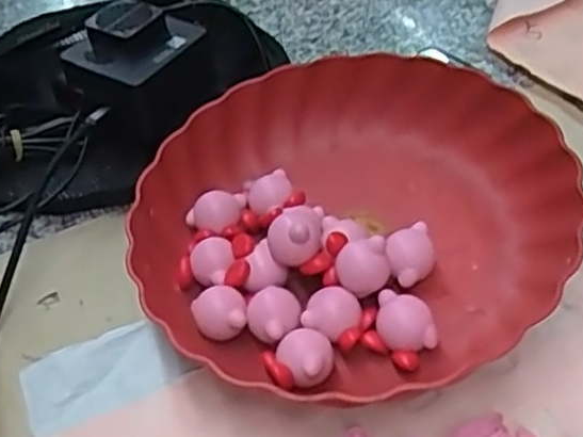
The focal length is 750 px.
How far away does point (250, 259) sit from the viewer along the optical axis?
42.1 centimetres

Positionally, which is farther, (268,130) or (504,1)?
(504,1)

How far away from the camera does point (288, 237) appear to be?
40.3 centimetres

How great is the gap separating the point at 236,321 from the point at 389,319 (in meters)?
0.08

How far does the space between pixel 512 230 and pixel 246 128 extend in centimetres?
18.0

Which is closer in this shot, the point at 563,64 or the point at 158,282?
the point at 158,282

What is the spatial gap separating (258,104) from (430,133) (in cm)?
11.6

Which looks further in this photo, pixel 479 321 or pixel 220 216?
pixel 220 216

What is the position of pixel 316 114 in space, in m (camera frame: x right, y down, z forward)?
(0.017, -0.071, 0.513)

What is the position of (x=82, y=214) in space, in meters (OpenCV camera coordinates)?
(-0.138, -0.002, 0.497)

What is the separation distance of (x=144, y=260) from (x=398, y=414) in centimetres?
16.1

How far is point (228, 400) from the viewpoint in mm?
388

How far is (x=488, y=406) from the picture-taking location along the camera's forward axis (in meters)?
0.38

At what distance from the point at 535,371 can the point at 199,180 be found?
0.23 metres

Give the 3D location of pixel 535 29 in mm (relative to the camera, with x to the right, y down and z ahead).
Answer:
(206, -159, 636)

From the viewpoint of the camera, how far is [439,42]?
25.34 inches

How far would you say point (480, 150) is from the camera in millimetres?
483

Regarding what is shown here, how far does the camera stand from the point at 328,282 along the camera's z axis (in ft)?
1.35

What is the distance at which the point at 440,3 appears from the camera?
0.68 meters

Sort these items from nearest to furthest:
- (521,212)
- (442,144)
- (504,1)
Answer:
(521,212) → (442,144) → (504,1)

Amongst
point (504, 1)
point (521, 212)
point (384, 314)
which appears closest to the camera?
point (384, 314)

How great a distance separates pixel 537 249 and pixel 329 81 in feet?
0.61

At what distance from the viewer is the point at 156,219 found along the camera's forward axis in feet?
1.49
